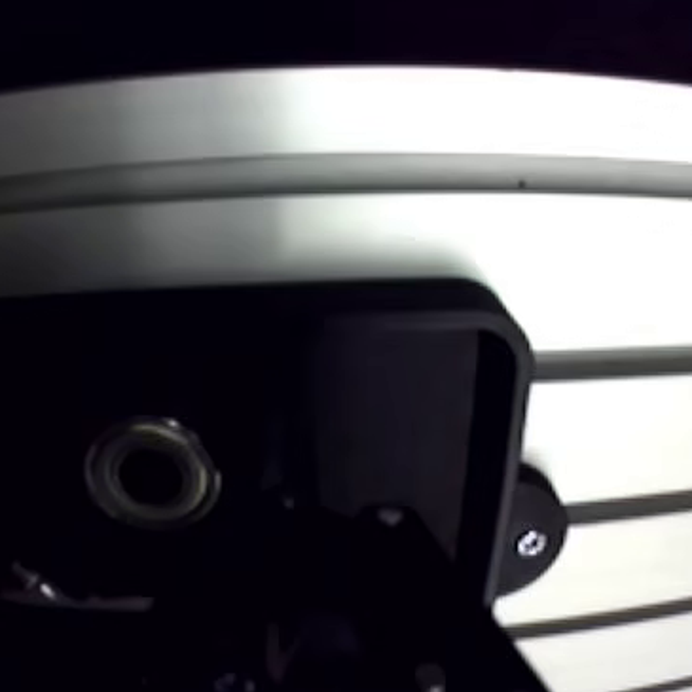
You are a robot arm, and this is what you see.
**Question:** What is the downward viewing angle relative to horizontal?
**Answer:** ~65 deg

